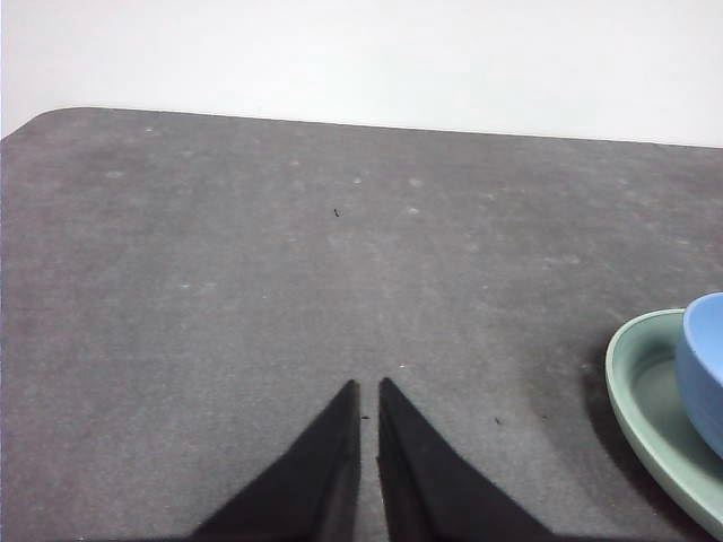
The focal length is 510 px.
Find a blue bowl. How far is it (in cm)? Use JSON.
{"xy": [705, 367], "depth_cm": 24.0}
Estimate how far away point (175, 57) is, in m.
0.633
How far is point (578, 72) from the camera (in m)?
0.709
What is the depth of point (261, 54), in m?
0.644
